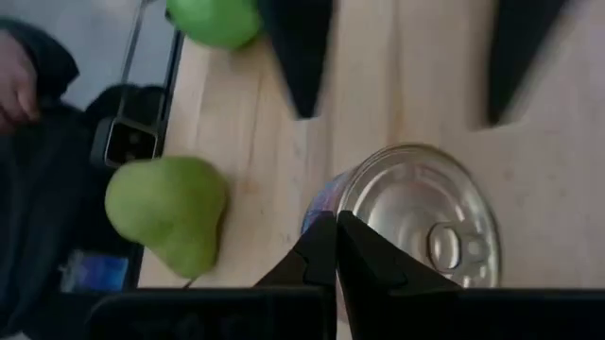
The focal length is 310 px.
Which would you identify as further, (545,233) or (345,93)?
(345,93)

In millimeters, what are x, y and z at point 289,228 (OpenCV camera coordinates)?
(-10, 39, 215)

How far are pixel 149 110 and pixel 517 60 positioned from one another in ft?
1.045

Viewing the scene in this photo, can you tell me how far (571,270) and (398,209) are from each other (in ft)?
0.314

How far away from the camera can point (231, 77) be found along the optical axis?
0.284 metres

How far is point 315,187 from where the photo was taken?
0.214 m

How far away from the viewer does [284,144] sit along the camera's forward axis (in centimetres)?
23.6

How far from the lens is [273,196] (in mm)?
229

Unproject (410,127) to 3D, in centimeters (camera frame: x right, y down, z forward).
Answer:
(6.7, -2.8, 19.4)

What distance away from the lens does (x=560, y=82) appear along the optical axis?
16.2 cm

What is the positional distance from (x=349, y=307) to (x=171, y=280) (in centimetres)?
21.5

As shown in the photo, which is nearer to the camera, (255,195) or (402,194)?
(402,194)

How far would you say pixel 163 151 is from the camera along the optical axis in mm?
302

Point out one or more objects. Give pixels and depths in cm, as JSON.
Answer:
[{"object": "silver pull-tab lid", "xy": [425, 222], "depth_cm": 11.9}]

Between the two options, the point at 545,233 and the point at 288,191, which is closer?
the point at 545,233

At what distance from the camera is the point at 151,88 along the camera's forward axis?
0.323 meters

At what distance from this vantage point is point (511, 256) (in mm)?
153
